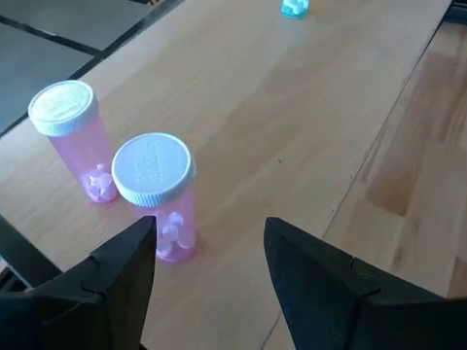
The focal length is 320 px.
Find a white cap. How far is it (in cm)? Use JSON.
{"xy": [154, 168], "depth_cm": 10.1}
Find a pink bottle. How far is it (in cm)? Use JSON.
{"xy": [63, 108], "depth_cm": 12.2}
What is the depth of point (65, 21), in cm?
235.9
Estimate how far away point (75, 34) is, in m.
2.239
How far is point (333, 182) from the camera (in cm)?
16.5
